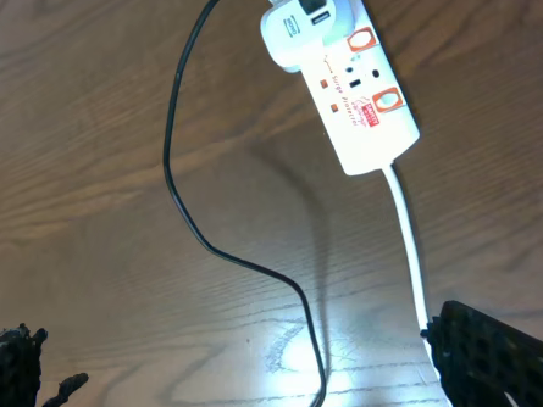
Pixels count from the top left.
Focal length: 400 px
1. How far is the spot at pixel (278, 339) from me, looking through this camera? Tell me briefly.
Depth: 39.6 cm.
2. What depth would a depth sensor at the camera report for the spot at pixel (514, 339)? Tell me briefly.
Maybe 7.9 cm.
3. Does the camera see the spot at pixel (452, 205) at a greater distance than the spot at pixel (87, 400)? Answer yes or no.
no
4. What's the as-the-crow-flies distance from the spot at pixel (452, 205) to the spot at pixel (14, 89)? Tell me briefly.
It's about 48.9 cm.
